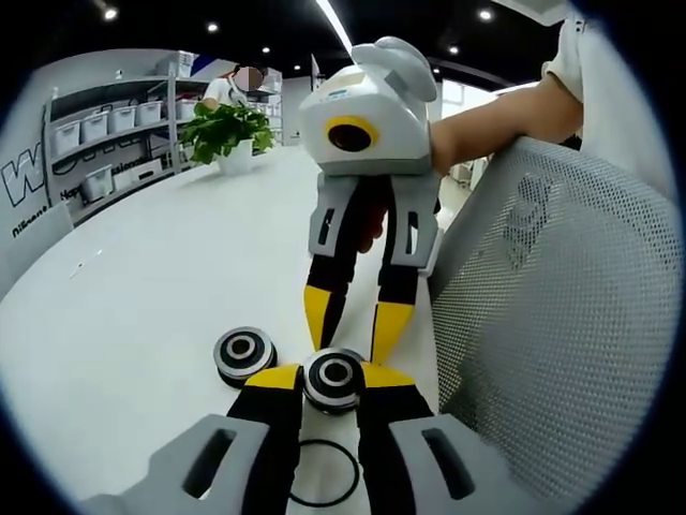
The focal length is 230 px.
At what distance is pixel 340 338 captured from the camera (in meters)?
0.168

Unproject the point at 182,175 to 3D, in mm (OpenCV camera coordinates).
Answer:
(-813, -448, 921)

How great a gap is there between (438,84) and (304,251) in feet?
19.617

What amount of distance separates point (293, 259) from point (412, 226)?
16.1 cm

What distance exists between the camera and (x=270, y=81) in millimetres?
3135

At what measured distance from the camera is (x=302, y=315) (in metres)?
0.186

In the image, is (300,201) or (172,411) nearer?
(172,411)

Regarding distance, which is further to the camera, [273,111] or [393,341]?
[273,111]

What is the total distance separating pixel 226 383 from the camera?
0.123m

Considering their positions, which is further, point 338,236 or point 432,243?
point 338,236

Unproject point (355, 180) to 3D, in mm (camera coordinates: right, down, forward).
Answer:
(12, -56, 151)

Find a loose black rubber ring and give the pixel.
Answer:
(324, 472)

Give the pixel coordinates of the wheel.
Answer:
(334, 378)

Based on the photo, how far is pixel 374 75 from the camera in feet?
0.284

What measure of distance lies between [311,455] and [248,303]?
14.2cm

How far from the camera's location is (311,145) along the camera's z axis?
0.119 metres

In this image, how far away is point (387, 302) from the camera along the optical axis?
131 millimetres

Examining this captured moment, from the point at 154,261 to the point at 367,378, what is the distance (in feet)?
1.063

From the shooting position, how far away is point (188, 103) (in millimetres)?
1662
